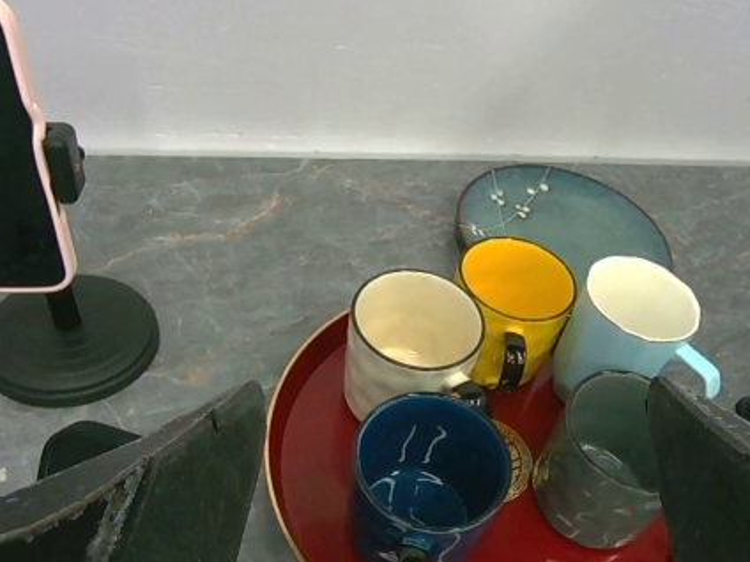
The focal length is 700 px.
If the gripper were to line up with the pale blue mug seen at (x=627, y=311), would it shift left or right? Right
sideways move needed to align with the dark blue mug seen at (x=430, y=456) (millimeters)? Left by 18 mm
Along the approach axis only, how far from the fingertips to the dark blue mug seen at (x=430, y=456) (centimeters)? About 12.7 cm
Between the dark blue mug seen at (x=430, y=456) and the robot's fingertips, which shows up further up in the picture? The robot's fingertips
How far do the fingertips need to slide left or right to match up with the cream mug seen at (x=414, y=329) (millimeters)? Left by 32 mm
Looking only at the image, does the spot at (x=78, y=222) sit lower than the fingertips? No
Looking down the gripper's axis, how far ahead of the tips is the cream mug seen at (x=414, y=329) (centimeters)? About 21.9 cm
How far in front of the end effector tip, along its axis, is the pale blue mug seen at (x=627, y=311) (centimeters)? About 23.3 cm
